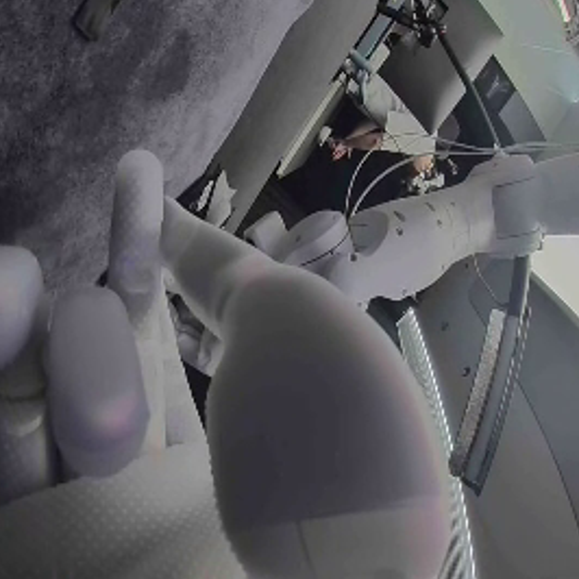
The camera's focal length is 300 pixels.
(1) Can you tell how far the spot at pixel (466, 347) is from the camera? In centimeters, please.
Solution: 229.3 cm
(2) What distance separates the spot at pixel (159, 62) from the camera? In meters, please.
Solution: 0.118 m
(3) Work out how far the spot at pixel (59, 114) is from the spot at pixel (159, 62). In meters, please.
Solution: 0.057 m
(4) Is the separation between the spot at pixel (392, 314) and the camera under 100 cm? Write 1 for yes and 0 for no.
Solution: 0
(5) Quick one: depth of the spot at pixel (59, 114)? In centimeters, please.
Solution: 8.1 cm
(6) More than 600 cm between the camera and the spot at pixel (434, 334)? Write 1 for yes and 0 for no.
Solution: 0
